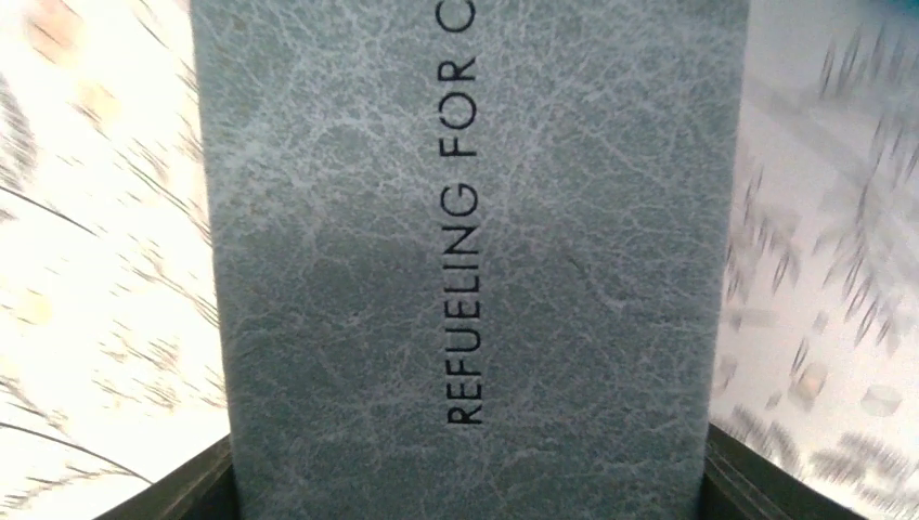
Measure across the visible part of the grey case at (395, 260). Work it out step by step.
True size ≈ 6.3 cm
Endpoints: (216, 260), (722, 260)
Apparent size = 722 - 216 = 506 px
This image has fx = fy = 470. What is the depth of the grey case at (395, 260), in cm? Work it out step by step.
Depth = focal length * true size / apparent size = 470 * 6.3 / 506 = 5.9 cm
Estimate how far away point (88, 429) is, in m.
0.121
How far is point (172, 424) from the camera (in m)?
0.119
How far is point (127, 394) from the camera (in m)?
0.119
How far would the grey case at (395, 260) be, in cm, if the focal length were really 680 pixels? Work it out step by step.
Depth = focal length * true size / apparent size = 680 * 6.3 / 506 = 8.5 cm
